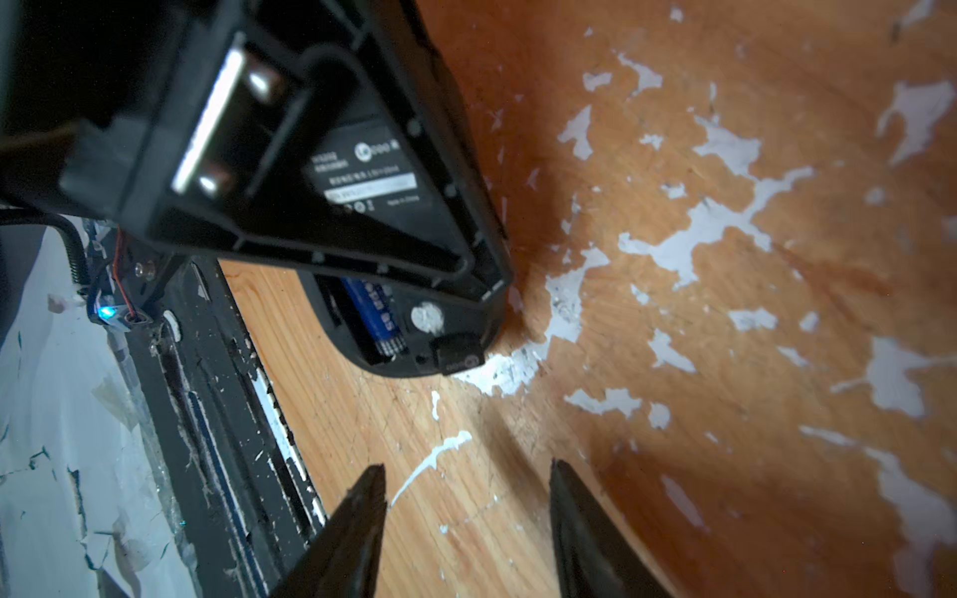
**Question:** Teleop check — nudging the hand 4 cm forward, would it still be short of the wireless mouse receiver?
**Answer:** No

**Question:** What lateral offset do the fingertips have to make up to be aligned with the wireless mouse receiver?
**Answer:** 0.4 cm to the left.

**Question:** Based on the hand-eye camera, up or down to aim at the wireless mouse receiver?
**Answer:** Needs to go up.

